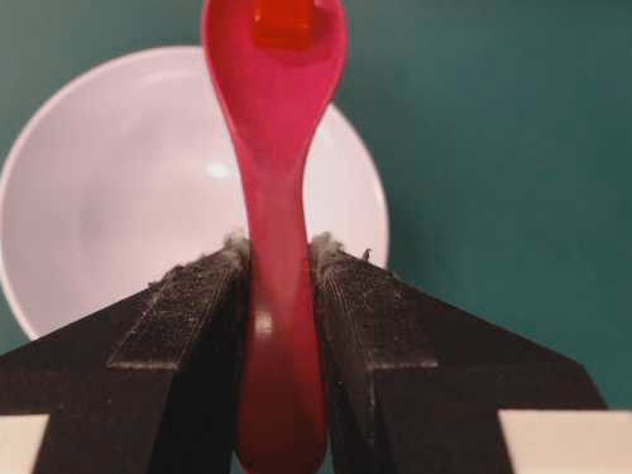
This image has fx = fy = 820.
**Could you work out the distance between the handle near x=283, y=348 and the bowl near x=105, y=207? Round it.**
about 22 cm

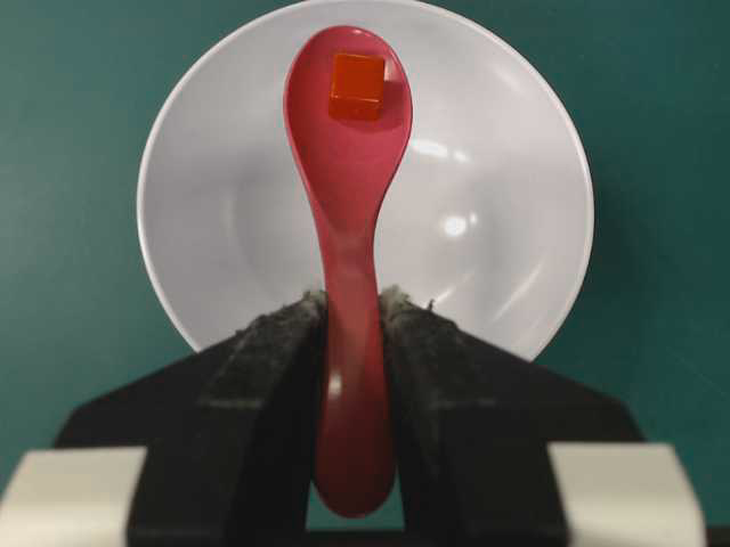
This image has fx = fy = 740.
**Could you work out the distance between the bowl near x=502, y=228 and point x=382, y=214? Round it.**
about 5 cm

